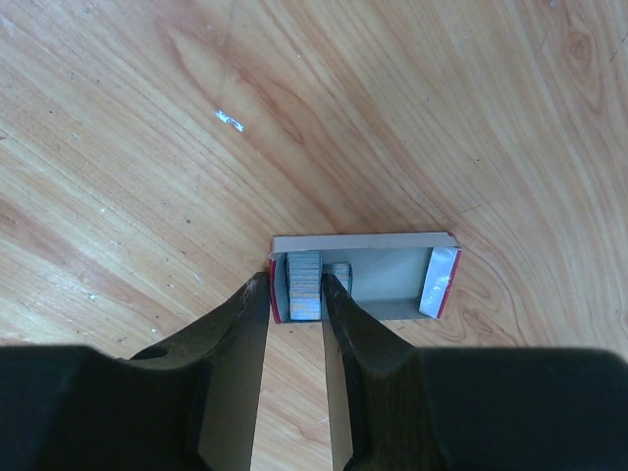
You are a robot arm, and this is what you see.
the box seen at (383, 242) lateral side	right
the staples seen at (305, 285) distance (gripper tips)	6 millimeters
